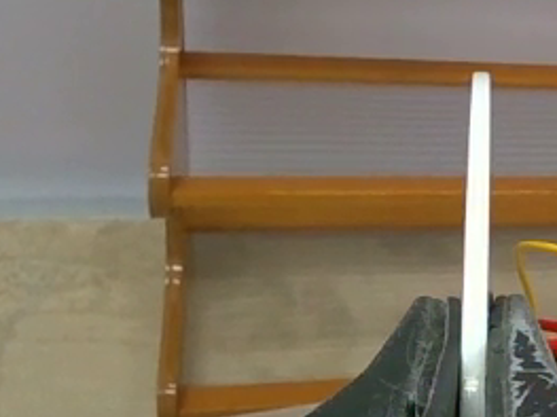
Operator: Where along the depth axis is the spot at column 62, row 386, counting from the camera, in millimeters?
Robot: It's roughly 625 mm from the lens.
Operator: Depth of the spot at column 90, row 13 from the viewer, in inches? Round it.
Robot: I'd say 26 in.
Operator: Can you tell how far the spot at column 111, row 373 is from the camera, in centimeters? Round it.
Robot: That's 63 cm.
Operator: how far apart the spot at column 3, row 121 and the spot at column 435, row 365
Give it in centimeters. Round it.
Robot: Straight line: 66 cm.
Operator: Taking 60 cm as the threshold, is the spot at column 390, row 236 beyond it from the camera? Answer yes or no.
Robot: Yes
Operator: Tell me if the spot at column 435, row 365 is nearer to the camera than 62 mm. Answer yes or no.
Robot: No
